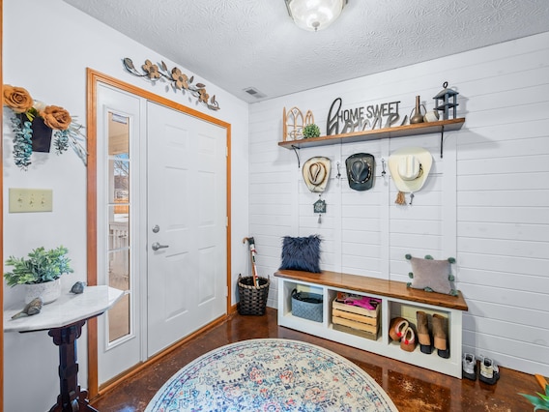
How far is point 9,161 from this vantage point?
135 centimetres

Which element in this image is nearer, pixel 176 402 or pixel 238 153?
pixel 176 402

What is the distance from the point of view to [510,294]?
2.07m

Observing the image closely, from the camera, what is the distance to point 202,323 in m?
2.60

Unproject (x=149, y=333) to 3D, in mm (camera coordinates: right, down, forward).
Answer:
(-1030, 1042, 2087)

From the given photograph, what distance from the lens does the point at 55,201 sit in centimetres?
154

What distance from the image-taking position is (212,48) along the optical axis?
2.10 m

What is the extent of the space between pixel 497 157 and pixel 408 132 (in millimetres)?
682

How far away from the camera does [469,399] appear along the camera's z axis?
5.76 feet

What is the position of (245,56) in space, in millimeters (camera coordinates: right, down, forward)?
(-250, -1287, 2216)

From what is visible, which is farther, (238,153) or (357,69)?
(238,153)

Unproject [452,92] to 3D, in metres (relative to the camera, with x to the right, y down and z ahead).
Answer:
(1.42, -0.91, 2.10)

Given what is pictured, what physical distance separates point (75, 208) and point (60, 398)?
107 cm

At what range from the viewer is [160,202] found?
216 cm

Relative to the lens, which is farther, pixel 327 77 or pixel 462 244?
pixel 327 77

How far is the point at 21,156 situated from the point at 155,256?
3.60ft

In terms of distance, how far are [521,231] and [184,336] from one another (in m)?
2.95

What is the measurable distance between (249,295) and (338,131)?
80.6 inches

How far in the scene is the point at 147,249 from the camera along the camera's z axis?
207 cm

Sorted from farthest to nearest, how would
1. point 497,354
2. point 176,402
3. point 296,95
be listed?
point 296,95
point 497,354
point 176,402

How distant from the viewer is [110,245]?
1.85 m

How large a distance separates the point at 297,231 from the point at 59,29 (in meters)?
2.55

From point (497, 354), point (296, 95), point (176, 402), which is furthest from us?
point (296, 95)
